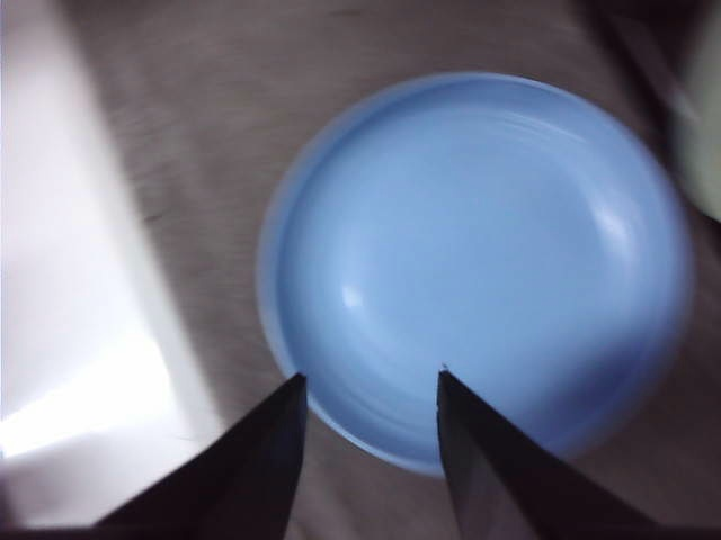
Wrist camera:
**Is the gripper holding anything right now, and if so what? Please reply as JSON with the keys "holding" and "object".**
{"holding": false, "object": null}

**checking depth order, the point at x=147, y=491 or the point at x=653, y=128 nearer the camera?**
the point at x=147, y=491

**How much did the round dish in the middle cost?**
I can't tell its price from a photo.

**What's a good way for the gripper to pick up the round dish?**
Pinch its rim gently and keep it level.

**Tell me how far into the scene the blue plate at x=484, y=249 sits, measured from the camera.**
26.3 cm

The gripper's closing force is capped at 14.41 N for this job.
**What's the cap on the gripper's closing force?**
14.41 N

